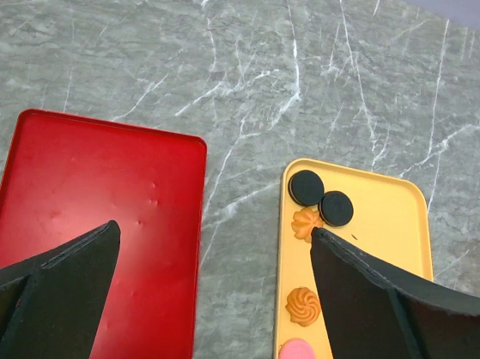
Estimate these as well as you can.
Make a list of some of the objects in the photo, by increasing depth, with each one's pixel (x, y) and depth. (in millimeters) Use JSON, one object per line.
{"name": "swirl butter cookie", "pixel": [304, 308], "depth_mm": 373}
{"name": "black sandwich cookie", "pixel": [306, 188], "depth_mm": 414}
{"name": "black sandwich cookie", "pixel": [337, 210], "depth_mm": 418}

